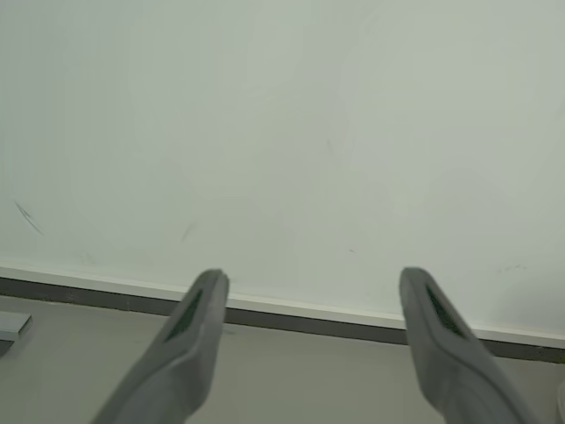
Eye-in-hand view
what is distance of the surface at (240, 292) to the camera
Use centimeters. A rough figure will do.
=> Estimated at 78 centimeters.
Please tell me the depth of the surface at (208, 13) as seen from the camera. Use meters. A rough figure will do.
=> Around 0.58 meters.
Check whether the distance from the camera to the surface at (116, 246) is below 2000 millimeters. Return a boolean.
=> true
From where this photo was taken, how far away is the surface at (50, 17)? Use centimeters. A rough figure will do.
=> I'd say 59 centimeters.
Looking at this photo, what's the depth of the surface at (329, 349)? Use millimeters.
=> 794 millimeters.
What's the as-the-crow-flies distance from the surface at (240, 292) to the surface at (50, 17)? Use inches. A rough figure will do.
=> ~20 inches
